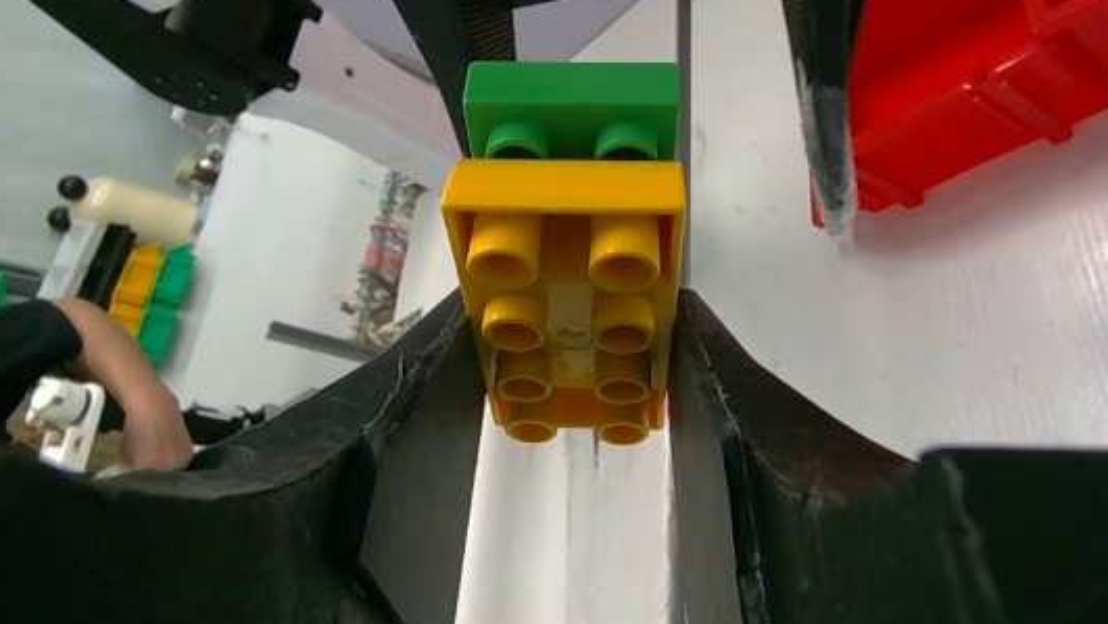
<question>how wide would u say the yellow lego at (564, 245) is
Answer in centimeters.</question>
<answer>3.0</answer>
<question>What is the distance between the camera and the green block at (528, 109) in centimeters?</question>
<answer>11.7</answer>
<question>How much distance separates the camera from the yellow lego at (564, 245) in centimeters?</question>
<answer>11.4</answer>
